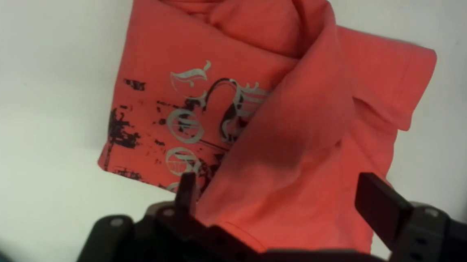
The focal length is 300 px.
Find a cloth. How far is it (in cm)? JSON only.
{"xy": [246, 70], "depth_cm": 18.9}
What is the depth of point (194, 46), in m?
0.19
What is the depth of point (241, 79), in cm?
19.1
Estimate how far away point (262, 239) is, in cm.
23.3
